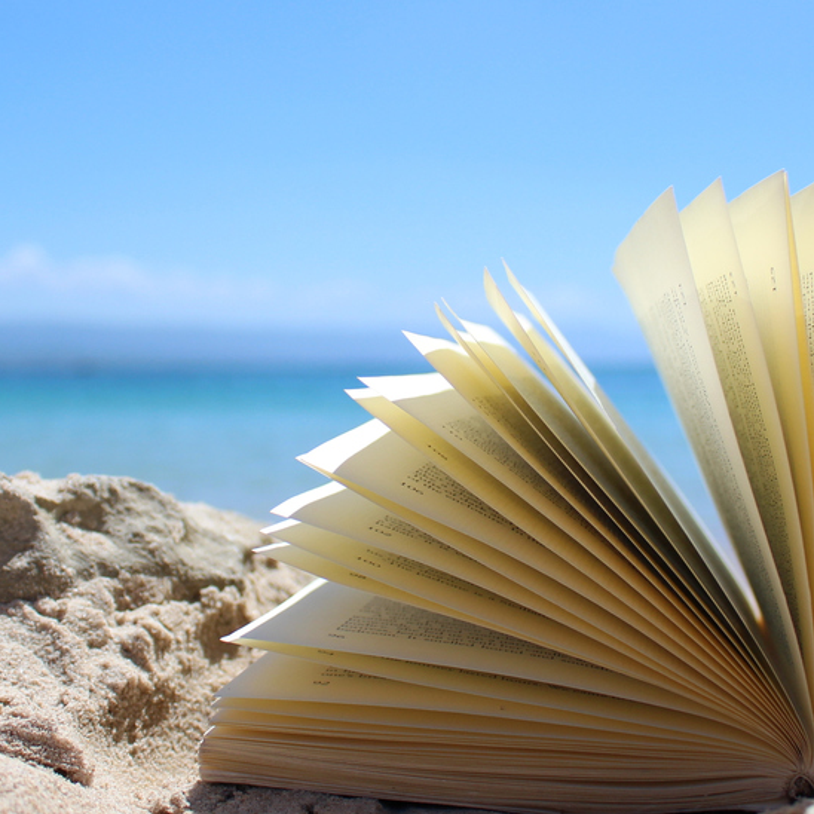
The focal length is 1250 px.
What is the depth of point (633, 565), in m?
0.200
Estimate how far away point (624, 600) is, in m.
0.199
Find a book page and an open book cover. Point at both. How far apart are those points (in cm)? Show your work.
Book page: pixel (438, 646), depth ≈ 21.2 cm
Open book cover: pixel (626, 585), depth ≈ 20.1 cm
Difference across the image ≈ 3.2 cm
Depth difference = 21.2 - 20.1 = 1.1 cm
Distance = √(difference across the image² + depth difference²) = √(3.2² + 1.1²) = 3.4 cm
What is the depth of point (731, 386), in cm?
20.4
